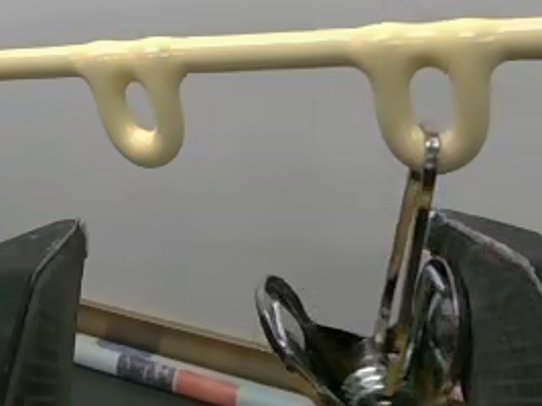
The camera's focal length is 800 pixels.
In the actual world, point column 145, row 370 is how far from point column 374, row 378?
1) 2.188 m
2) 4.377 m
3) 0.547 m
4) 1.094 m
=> 4
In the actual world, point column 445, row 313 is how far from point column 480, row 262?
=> 0.009 m
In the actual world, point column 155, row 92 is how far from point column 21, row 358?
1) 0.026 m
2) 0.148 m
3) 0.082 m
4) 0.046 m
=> 4
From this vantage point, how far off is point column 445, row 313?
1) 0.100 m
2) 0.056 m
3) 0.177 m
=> 1
